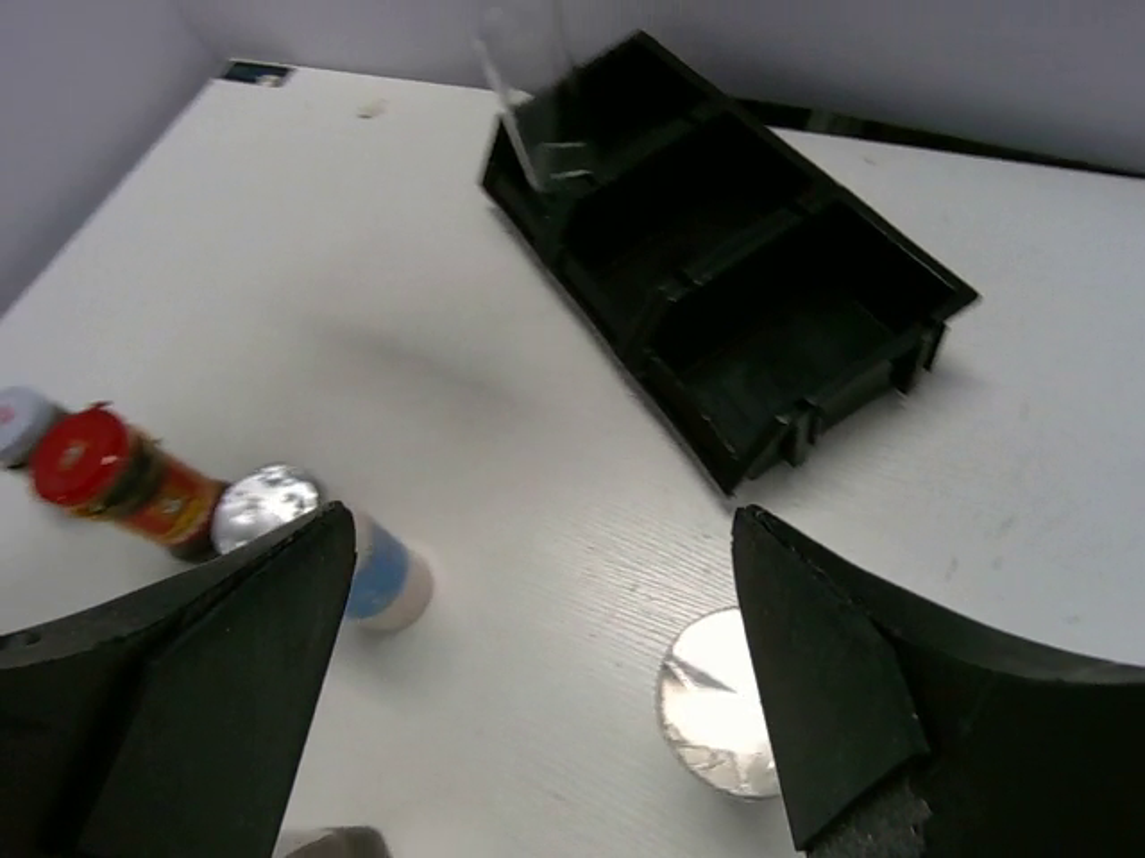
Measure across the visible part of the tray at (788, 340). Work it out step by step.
True span ~ 18.1 cm
Edge pixels: (600, 334), (813, 166)
Span in the image = sqrt((813 - 600)**2 + (334 - 166)**2) = 271 px
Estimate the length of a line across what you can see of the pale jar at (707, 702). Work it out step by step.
True span ~ 6.1 cm
Edge pixels: (690, 624), (727, 792)
Span in the image = sqrt((727 - 690)**2 + (792 - 624)**2) = 172 px
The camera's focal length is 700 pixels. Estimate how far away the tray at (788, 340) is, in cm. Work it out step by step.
Distance from the camera = focal length * true span / span in the image = 700 * 18.1 / 271 = 46.8 cm
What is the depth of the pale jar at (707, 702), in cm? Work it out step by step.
Distance from the camera = focal length * true span / span in the image = 700 * 6.1 / 172 = 24.8 cm
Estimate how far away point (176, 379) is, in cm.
62.9
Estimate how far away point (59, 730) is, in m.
0.064
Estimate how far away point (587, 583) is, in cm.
45.4
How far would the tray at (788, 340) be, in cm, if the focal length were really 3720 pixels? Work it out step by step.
Distance from the camera = focal length * true span / span in the image = 3720 * 18.1 / 271 = 248.5 cm
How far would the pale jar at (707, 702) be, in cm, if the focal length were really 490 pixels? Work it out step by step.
Distance from the camera = focal length * true span / span in the image = 490 * 6.1 / 172 = 17.4 cm
